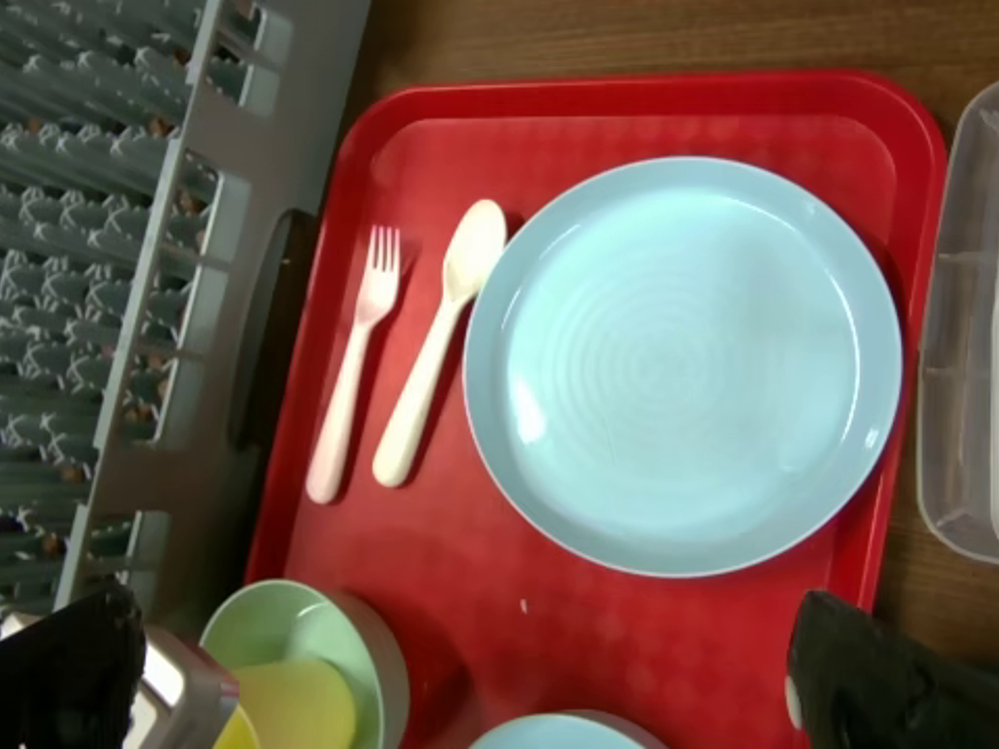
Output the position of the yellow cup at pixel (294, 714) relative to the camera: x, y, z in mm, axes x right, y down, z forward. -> (-74, 149, 291)
